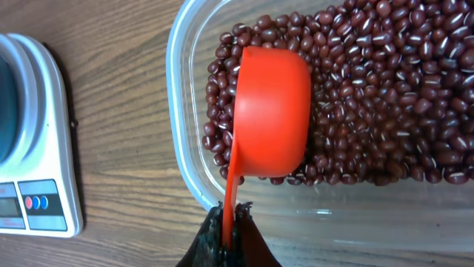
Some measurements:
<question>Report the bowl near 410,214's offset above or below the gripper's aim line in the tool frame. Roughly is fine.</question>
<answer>3 cm down.</answer>
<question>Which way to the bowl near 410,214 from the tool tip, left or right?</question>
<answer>Right.</answer>
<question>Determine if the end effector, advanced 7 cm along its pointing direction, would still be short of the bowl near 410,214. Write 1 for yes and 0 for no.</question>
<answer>0</answer>
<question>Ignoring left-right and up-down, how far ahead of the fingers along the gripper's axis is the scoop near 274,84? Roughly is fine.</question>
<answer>2 cm.</answer>
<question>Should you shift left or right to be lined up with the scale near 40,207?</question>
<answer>Left.</answer>
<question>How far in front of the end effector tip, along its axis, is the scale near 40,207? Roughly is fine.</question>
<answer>12 cm.</answer>
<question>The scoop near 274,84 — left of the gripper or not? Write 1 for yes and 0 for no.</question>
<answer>0</answer>
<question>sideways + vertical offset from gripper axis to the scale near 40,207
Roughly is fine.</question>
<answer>21 cm to the left, then 10 cm down.</answer>
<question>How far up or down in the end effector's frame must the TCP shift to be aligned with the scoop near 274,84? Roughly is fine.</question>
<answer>5 cm up.</answer>
